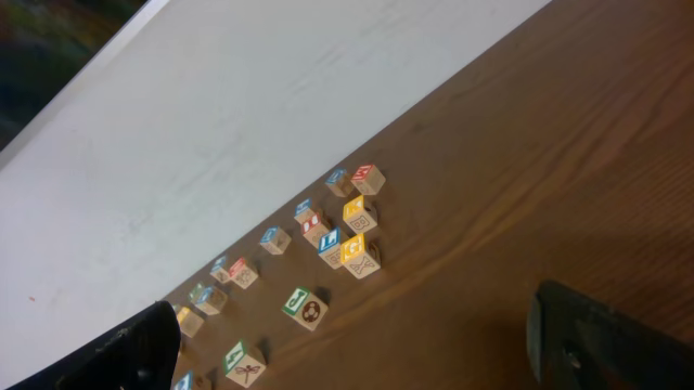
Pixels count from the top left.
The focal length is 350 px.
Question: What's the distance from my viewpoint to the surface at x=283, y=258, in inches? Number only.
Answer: 20.0

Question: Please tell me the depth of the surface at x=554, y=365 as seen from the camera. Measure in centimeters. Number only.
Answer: 8.3

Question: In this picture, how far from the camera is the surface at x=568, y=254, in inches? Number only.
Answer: 9.7

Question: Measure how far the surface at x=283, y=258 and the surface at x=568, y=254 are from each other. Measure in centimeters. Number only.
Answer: 36.3

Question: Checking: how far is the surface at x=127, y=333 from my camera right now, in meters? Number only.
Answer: 0.072

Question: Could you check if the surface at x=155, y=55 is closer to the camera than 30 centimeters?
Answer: No

